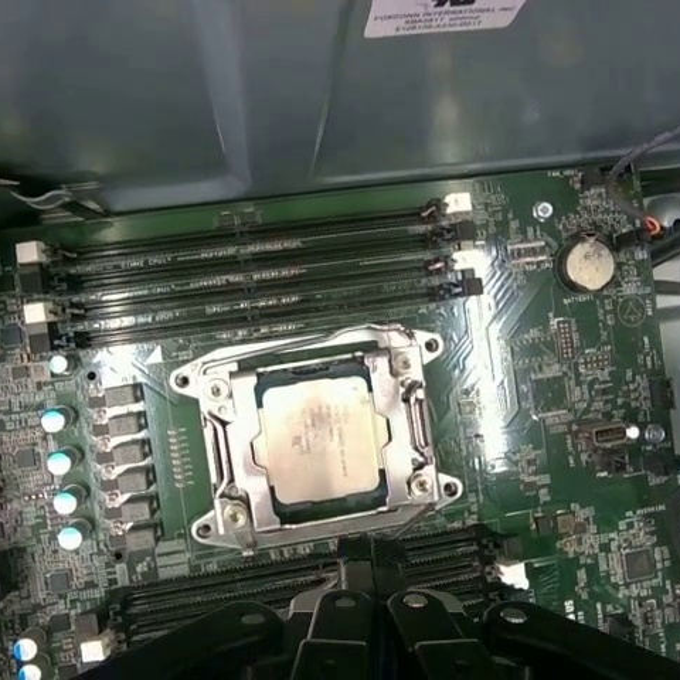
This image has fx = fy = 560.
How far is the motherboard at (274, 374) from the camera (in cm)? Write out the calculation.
Actual size ≈ 15.3 cm
Opposite edges: (268, 200), (283, 608)
Apparent size = sqrt((283 - 268)^2 + (608 - 200)^2) = 408 px
Distance = focal length * actual size / apparent size = 560 * 15.3 / 408 = 21.0 cm
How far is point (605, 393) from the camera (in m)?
0.227
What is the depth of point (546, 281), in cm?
22.4
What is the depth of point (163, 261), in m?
0.207
